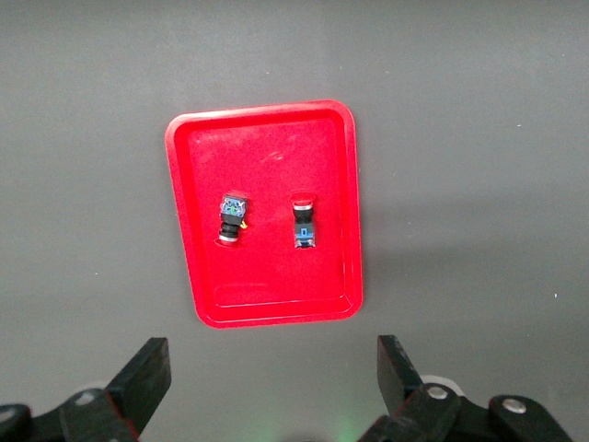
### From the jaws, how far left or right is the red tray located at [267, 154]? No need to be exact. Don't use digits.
Left: thirty-five millimetres.

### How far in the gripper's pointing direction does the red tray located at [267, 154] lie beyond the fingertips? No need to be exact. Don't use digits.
Three hundred seventy-nine millimetres.

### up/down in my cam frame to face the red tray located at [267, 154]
Up.

